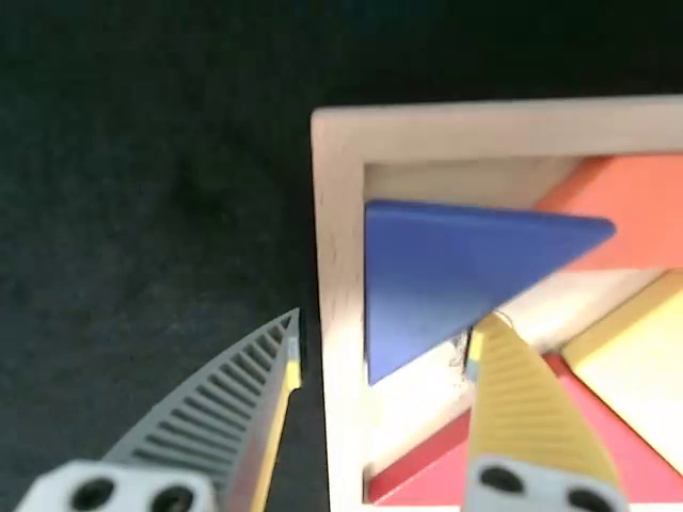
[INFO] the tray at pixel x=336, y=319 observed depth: 11.5 cm.
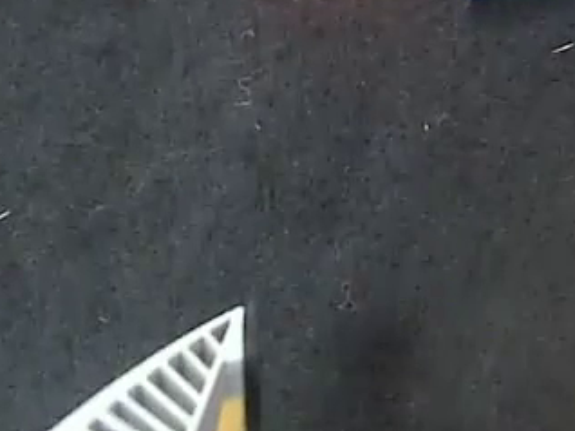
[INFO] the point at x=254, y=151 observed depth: 16.0 cm.
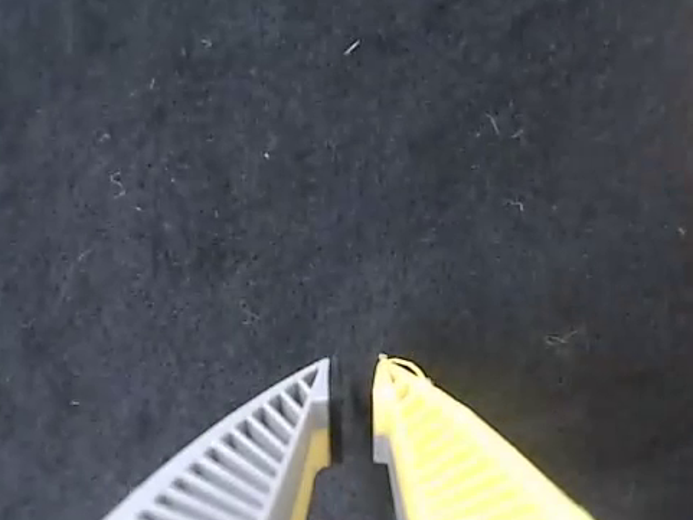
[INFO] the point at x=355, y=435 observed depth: 13.8 cm.
